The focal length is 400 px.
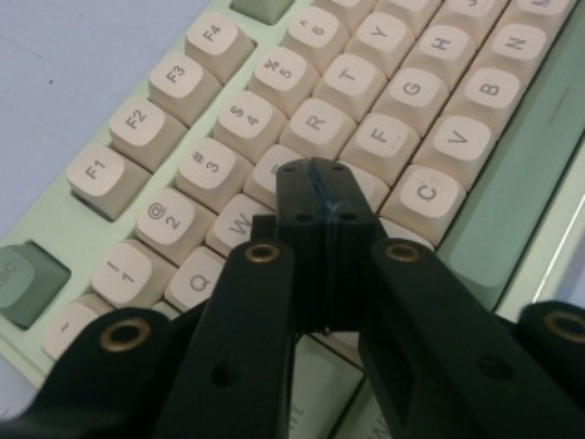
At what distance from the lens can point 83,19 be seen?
202 mm

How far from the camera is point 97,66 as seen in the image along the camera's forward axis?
18.7cm

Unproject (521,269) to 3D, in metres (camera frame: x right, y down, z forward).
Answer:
(0.058, 0.013, 0.101)

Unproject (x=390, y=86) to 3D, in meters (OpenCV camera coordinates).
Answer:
(0.029, -0.040, 0.119)

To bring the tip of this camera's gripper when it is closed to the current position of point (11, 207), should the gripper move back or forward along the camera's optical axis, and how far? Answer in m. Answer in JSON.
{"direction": "forward", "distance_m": 0.055}

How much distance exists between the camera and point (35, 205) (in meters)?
0.124

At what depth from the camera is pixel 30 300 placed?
0.351 ft

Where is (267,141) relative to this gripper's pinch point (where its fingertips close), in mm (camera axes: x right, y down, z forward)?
(-11, -19, 10)

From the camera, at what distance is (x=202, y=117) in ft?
0.418

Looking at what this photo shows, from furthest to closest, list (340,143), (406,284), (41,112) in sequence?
1. (41,112)
2. (340,143)
3. (406,284)

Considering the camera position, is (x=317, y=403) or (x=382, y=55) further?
(x=382, y=55)

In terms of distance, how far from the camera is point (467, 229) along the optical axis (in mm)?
102

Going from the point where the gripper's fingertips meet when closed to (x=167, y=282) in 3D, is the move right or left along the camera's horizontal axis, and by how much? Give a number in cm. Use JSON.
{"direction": "left", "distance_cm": 3.8}

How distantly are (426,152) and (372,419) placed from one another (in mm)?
70

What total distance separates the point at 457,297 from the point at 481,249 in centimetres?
3.9

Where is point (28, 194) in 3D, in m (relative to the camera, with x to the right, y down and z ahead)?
(-0.111, -0.010, 0.164)

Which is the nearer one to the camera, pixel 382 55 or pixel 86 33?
pixel 382 55

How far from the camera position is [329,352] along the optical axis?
89 millimetres

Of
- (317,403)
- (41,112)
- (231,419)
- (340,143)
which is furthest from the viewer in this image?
(41,112)

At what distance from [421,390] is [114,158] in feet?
0.330

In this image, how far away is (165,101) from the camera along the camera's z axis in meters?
0.123

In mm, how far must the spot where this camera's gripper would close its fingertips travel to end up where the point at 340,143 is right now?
22

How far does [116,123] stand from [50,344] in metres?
0.064

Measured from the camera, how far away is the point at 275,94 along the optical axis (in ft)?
0.394

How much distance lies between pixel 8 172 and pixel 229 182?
121mm

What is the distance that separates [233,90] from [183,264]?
6.0 centimetres

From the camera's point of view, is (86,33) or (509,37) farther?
(86,33)
